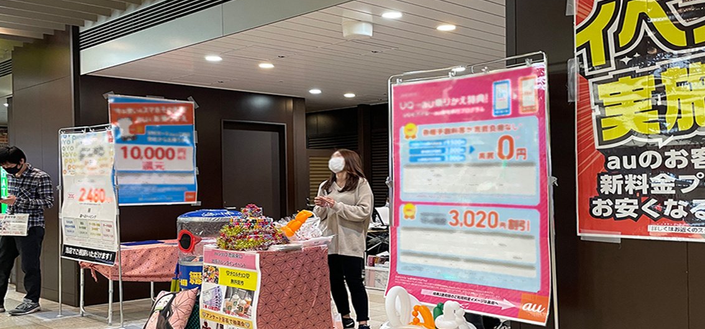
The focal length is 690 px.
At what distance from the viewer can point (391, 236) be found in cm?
339

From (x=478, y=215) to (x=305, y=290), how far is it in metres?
1.64

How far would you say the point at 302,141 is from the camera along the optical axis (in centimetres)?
857

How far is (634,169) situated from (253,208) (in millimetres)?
2478

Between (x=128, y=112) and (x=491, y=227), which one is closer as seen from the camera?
(x=491, y=227)

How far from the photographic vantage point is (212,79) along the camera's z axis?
705 centimetres

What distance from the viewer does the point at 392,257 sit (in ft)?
10.9

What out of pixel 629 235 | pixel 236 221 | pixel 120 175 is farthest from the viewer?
pixel 120 175

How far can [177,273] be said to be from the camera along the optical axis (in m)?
4.81

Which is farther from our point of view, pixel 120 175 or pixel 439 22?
pixel 120 175

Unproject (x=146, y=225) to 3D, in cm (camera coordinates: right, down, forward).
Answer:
(-206, 61, 694)

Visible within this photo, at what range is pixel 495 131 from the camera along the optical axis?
2.96m

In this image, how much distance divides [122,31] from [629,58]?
464cm

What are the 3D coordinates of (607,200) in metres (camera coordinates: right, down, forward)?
(1.09, 0.16, 2.91)

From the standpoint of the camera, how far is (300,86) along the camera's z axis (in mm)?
7764

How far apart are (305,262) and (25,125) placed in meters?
4.69

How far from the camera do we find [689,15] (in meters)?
2.65

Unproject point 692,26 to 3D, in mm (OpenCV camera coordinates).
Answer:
(1326, -539, 2644)

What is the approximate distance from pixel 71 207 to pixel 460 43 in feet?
12.0

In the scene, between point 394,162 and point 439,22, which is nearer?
point 394,162

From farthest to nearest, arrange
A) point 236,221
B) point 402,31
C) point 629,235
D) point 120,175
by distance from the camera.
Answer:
1. point 120,175
2. point 402,31
3. point 236,221
4. point 629,235

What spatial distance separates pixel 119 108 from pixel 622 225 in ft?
17.0

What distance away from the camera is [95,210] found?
582cm
